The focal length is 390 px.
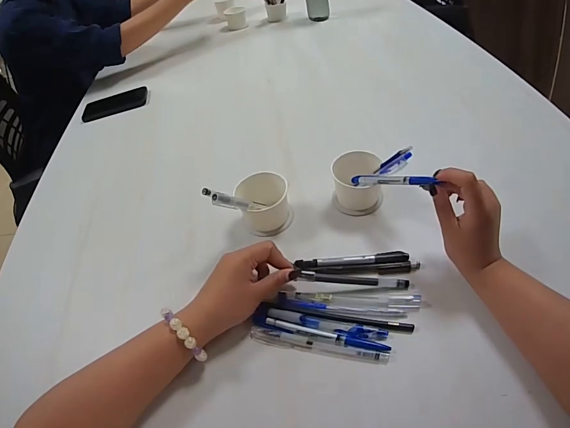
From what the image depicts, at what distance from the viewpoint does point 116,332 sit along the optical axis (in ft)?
1.358

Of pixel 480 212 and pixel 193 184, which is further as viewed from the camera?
pixel 193 184

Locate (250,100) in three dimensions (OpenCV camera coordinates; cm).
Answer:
(-6.6, -21.6, 73.0)

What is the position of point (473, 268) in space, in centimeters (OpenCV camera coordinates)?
(19.7, 6.4, 37.9)

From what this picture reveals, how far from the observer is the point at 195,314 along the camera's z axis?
365 mm

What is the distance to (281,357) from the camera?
381 millimetres

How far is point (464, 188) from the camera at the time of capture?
0.351 m

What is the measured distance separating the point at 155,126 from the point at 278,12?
0.577 meters

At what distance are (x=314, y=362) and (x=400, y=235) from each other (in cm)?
19.2

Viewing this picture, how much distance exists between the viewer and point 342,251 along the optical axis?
18.29 inches

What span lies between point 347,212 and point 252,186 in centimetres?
12.9

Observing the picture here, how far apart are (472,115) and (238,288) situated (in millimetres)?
453

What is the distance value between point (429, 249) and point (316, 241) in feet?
0.456

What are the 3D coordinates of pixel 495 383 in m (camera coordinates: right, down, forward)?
(0.203, 0.174, 0.318)

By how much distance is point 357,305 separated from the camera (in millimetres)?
409

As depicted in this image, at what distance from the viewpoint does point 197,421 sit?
0.339m

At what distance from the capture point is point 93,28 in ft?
2.574

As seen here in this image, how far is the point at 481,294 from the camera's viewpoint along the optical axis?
0.372 m

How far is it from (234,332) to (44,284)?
0.264 meters
